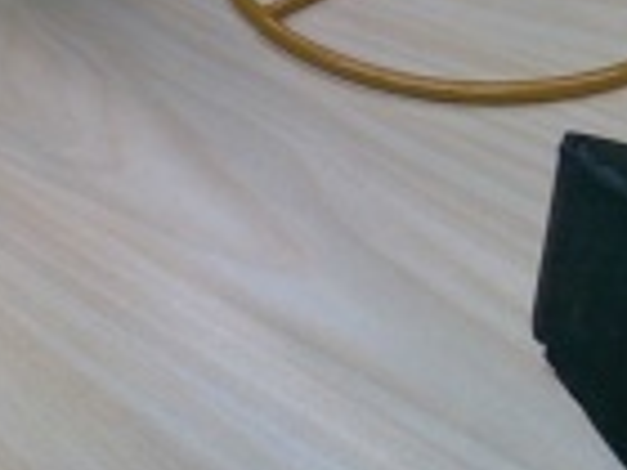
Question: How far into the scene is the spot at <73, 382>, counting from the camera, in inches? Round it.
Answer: roughly 8 inches

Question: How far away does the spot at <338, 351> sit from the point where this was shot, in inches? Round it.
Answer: roughly 9 inches

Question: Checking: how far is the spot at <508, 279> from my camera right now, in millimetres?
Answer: roughly 231 millimetres

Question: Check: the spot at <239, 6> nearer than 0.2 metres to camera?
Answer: nope

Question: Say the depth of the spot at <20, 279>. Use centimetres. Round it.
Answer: roughly 23 centimetres

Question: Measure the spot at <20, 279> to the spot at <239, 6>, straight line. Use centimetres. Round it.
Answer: roughly 11 centimetres

